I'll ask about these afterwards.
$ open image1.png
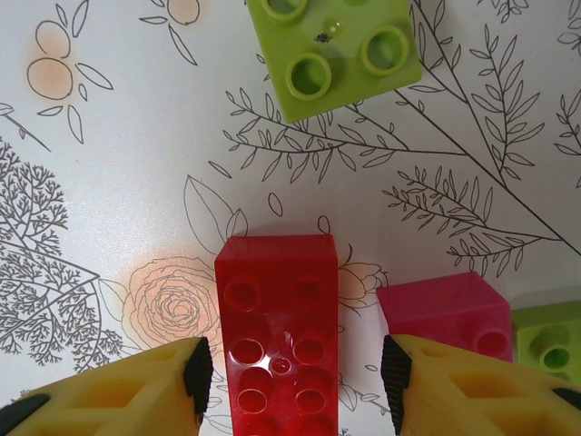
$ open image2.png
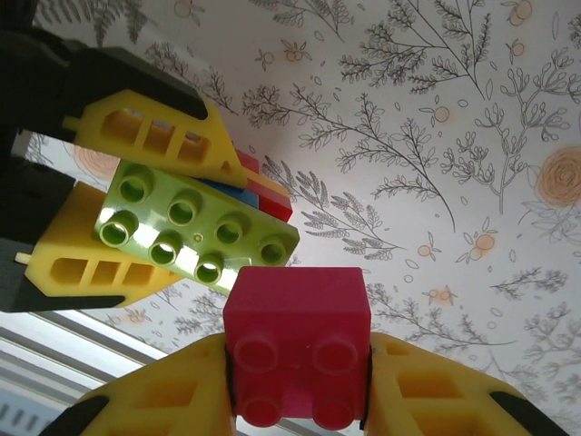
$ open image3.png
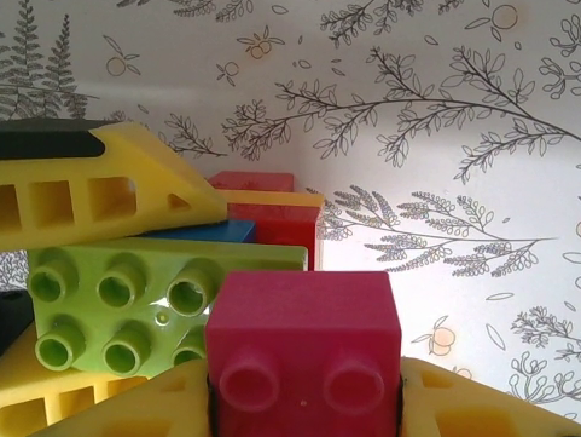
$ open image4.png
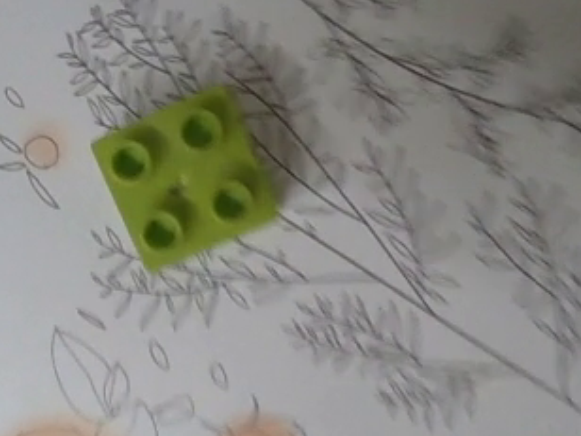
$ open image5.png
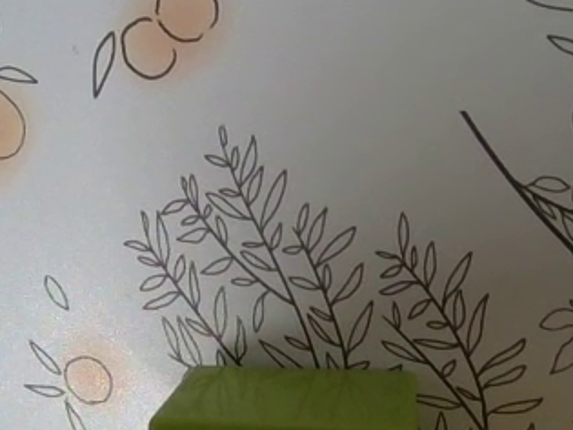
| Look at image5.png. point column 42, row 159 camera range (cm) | 10.9 |
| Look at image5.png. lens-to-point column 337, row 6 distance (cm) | 9.4 |
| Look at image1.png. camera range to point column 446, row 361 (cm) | 7.4 |
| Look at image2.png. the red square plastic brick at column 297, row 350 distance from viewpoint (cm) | 7.7 |
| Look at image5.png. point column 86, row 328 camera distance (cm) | 11.0 |
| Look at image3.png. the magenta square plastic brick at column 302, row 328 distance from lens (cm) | 7.5 |
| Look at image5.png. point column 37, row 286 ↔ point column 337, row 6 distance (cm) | 6.3 |
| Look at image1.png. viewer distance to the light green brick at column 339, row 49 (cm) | 7.4 |
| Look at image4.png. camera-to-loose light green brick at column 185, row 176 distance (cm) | 15.5 |
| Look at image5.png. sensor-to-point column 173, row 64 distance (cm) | 10.1 |
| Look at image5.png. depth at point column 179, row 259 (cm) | 10.4 |
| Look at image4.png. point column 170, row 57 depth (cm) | 17.2 |
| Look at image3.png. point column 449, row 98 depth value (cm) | 18.4 |
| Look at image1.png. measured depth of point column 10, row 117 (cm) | 10.0 |
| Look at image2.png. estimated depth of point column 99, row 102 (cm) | 9.3 |
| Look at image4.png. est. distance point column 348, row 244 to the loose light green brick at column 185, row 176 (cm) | 4.4 |
